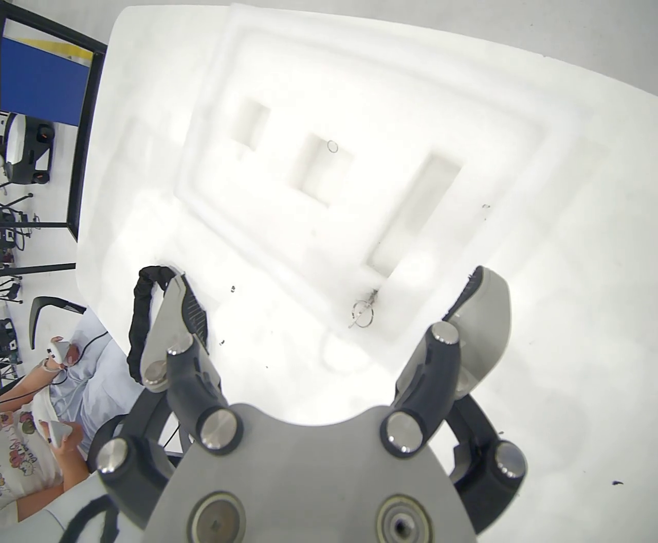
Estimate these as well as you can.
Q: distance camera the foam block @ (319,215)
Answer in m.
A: I'd say 0.211 meters.
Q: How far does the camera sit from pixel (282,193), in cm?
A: Its depth is about 22.5 centimeters.
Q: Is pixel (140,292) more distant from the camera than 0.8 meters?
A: no
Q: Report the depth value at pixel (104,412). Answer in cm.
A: 64.9 centimeters.
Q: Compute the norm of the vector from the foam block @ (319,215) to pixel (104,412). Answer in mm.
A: Looks like 879 millimeters.
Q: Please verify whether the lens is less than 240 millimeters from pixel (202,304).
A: no
